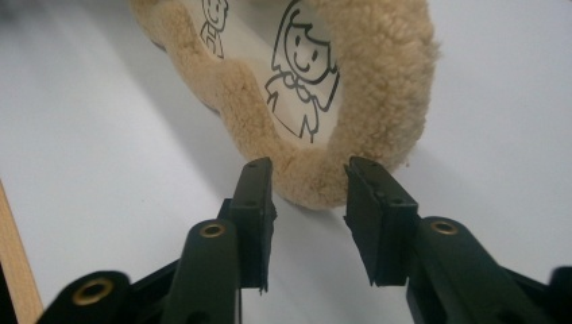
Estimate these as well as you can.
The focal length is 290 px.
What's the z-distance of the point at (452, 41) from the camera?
around 0.282m
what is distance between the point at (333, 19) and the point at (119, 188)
around 0.164m
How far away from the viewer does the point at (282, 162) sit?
around 0.162m
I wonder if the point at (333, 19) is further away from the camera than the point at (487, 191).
no
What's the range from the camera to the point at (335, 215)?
around 0.181m
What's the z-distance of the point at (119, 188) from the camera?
around 0.185m
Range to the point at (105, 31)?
around 0.267m
